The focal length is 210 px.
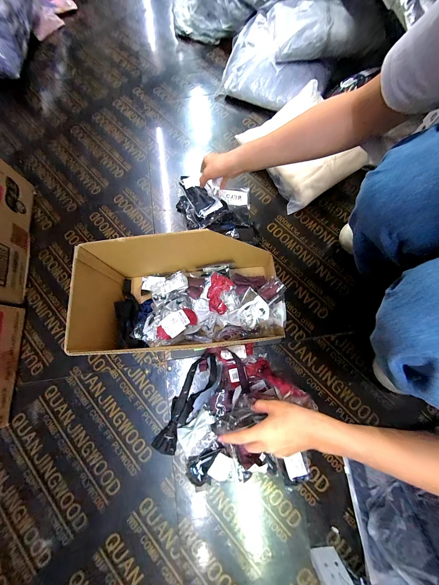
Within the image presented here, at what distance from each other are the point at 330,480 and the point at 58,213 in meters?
0.997

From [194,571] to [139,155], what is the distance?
3.578ft

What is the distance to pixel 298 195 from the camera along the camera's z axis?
22.83 inches

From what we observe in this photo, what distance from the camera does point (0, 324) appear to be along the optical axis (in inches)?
19.73

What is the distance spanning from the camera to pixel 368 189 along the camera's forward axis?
0.849ft

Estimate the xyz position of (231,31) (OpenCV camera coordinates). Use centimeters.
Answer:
(4.6, -99.9, 78.8)

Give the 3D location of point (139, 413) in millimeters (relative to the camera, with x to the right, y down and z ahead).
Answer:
(-192, 290, 493)

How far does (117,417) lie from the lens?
1.618 ft

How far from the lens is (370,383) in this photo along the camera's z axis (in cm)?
49.8

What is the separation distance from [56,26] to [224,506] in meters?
1.813

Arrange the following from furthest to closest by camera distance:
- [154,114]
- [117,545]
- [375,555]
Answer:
[154,114] > [117,545] > [375,555]

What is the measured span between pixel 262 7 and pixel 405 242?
1.022m

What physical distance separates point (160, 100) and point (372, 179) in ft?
2.839

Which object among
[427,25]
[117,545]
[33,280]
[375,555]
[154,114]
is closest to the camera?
[427,25]

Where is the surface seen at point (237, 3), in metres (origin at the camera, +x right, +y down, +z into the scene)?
(0.062, -1.012, 0.721)

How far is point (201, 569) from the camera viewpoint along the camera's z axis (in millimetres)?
414

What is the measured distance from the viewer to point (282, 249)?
23.26 inches

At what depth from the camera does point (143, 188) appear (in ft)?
2.149

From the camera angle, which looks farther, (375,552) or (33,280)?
(33,280)

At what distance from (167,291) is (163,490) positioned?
0.441m

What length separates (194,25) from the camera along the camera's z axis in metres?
0.813

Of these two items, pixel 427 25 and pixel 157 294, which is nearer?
pixel 427 25

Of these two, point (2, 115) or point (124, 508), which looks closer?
point (124, 508)
